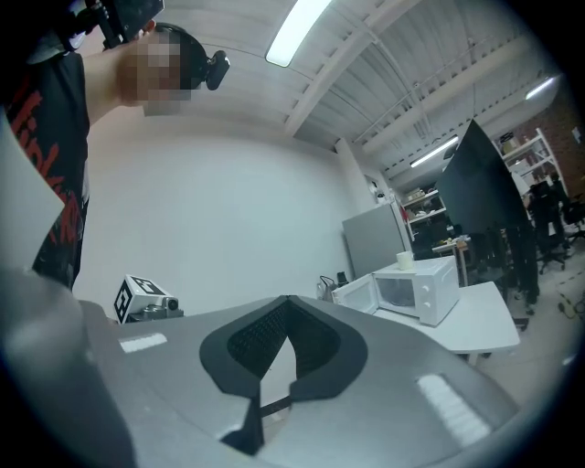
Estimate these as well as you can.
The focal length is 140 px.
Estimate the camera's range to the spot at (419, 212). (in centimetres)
261 cm
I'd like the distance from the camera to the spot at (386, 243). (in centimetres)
104 cm
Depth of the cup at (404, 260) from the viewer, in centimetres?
62 cm
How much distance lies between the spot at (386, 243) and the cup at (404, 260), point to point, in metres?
0.46 m
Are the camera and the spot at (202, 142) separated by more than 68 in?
nope
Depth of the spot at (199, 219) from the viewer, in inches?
34 in
